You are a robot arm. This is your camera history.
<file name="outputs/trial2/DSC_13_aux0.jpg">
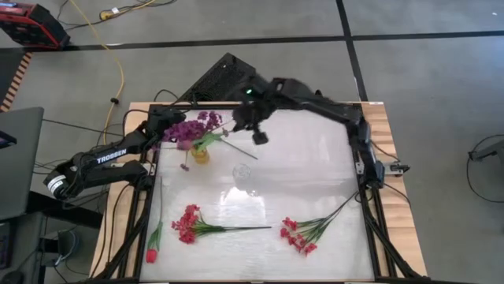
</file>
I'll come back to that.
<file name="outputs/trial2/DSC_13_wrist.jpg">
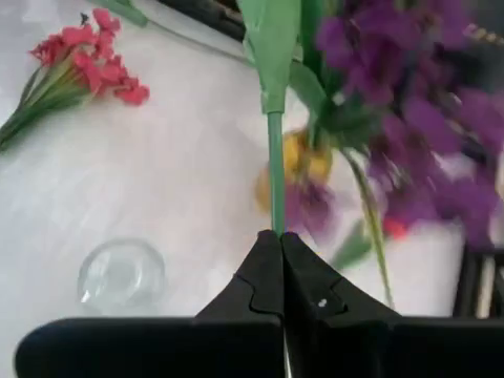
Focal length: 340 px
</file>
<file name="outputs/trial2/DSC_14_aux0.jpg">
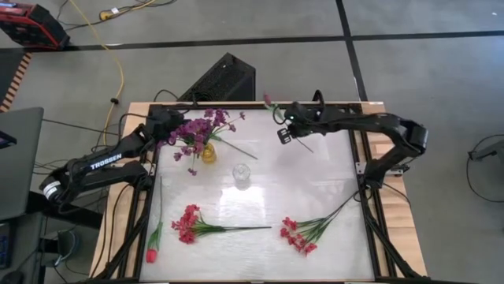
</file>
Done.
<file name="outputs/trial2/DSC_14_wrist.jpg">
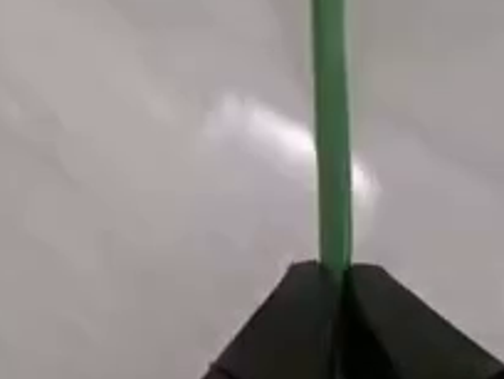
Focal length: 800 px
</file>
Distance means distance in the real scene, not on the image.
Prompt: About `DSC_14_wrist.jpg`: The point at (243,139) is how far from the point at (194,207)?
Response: 23 mm

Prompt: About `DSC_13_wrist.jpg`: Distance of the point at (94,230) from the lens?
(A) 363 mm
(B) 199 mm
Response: (A) 363 mm

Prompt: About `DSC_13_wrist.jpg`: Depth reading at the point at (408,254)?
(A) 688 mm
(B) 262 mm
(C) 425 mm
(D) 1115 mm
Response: (C) 425 mm

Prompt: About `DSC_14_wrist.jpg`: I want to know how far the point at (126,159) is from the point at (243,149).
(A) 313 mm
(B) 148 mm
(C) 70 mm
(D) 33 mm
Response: (D) 33 mm

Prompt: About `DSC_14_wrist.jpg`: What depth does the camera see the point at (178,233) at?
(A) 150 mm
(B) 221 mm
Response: (B) 221 mm

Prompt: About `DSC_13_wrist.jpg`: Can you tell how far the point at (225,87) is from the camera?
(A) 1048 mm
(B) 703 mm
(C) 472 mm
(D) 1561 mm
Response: (C) 472 mm

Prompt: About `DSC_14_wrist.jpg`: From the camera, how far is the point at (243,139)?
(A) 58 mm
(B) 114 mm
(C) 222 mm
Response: (C) 222 mm

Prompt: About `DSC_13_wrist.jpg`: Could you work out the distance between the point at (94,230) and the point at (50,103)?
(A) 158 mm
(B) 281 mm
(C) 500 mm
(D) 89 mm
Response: (A) 158 mm

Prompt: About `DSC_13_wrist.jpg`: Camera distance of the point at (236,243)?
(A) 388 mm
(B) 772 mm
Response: (A) 388 mm

